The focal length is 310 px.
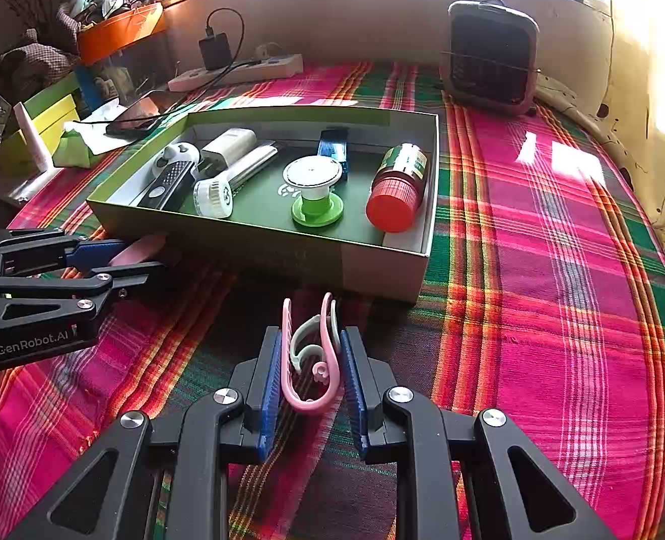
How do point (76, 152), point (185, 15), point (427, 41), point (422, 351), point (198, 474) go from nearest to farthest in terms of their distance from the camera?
point (198, 474) < point (422, 351) < point (76, 152) < point (427, 41) < point (185, 15)

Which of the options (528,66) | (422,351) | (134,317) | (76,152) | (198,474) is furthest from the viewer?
(76,152)

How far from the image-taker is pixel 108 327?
0.496ft

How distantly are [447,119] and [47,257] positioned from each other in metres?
0.368

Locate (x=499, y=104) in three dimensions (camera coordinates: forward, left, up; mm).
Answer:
(291, -202, 192)

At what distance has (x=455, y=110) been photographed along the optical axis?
301 millimetres

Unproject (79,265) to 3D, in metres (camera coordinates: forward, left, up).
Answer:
(0.140, 0.150, 0.001)

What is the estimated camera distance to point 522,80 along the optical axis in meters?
0.253

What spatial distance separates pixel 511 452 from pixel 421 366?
7.3cm

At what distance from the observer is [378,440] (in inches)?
2.71

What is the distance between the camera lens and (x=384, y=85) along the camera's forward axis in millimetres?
363

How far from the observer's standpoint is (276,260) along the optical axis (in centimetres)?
15.6

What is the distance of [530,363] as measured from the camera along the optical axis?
0.123 metres

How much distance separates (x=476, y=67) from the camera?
273 millimetres

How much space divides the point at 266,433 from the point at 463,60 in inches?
15.33

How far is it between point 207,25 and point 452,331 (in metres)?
0.600

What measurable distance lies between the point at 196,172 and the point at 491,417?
0.246m

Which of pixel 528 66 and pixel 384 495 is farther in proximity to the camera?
pixel 528 66

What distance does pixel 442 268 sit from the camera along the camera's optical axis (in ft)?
0.537

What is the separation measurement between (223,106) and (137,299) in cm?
30.6

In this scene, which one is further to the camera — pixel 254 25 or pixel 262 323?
pixel 254 25

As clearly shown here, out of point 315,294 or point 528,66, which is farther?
point 528,66

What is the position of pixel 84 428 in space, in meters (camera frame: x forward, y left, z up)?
(0.109, 0.129, -0.088)
